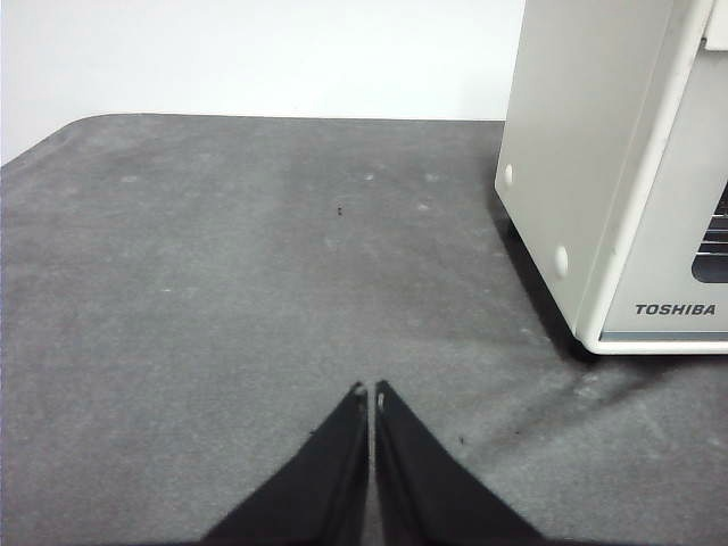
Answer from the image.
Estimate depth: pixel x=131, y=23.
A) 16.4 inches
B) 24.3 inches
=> B
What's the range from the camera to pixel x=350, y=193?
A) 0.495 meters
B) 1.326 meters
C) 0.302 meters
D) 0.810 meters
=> A
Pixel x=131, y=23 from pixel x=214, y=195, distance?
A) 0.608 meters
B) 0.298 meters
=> B
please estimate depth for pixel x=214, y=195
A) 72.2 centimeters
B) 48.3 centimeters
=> B
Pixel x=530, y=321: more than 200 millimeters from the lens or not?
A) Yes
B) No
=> A
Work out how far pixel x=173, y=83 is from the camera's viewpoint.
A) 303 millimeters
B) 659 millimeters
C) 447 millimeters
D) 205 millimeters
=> B
